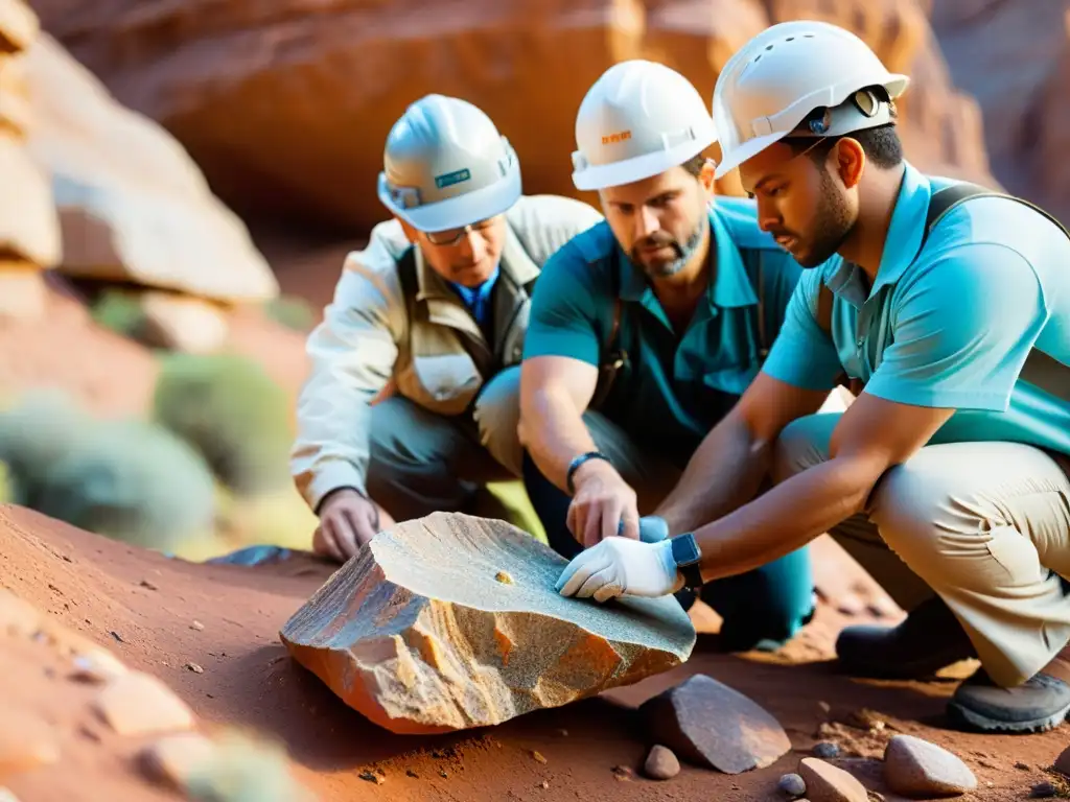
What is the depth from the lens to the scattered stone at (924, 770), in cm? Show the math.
Edge pixels: (883, 759), (977, 783)
Actual span across the line of sight ≈ 17.3 cm
Span in pixels = √((977 - 883)² + (783 - 759)²) = 97 px
Focal length ≈ 1110 px
Distance = focal length × actual span / span in pixels = 1110 × 17.3 / 97 = 198.0 cm
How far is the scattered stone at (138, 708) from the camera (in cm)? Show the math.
Edge pixels: (94, 708), (190, 709)
Actual span across the line of sight ≈ 13.6 cm
Span in pixels = √((190 - 94)² + (709 - 708)²) = 96 px
Distance = focal length × actual span / span in pixels = 1110 × 13.6 / 96 = 157.2 cm
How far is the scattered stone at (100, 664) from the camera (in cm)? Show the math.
Edge pixels: (75, 657), (128, 672)
Actual span across the line of sight ≈ 7.9 cm
Span in pixels = √((128 - 75)² + (672 - 657)²) = 55 px
Distance = focal length × actual span / span in pixels = 1110 × 7.9 / 55 = 159.4 cm
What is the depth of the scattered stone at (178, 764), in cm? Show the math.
Edge pixels: (194, 732), (156, 780)
Actual span across the line of sight ≈ 8.2 cm
Span in pixels = √((194 - 156)² + (780 - 732)²) = 61 px
Distance = focal length × actual span / span in pixels = 1110 × 8.2 / 61 = 149.2 cm
